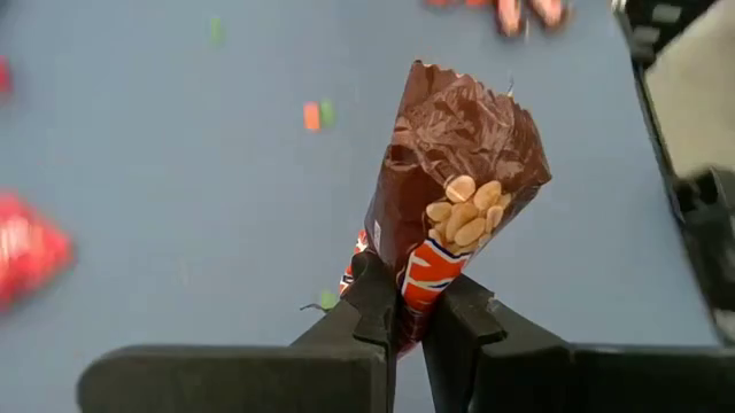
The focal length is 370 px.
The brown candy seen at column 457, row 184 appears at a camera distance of 0.07 m.
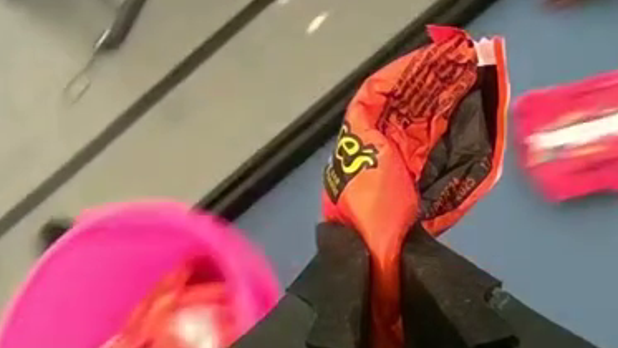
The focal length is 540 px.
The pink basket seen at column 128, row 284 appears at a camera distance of 0.30 m.
